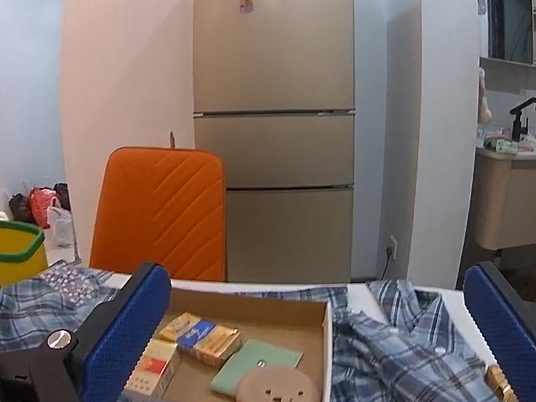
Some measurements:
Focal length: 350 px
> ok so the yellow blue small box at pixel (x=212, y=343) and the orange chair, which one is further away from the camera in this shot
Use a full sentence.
Measured from the camera, the farther of the yellow blue small box at pixel (x=212, y=343) and the orange chair is the orange chair.
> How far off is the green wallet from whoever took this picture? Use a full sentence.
The distance between the lens and the green wallet is 34.9cm.
